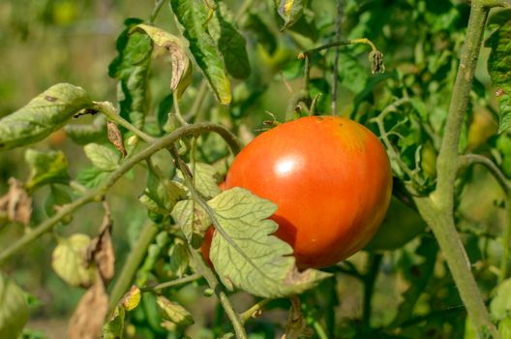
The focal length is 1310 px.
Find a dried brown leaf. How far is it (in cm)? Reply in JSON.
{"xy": [104, 249], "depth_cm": 66.1}
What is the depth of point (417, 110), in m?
0.750
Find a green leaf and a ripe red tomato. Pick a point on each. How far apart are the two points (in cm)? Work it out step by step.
Green leaf: at (255, 248), depth ≈ 56.0 cm
Ripe red tomato: at (318, 184), depth ≈ 60.0 cm
Difference in the image plane ≈ 4.0 cm
Depth difference = 60.0 - 56.0 = 4.0 cm
Distance = sqrt(difference in the image plane^2 + depth difference^2) = sqrt(4.0^2 + 4.0^2) = 5.7 cm
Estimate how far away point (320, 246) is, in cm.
60.8
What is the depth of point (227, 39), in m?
0.706
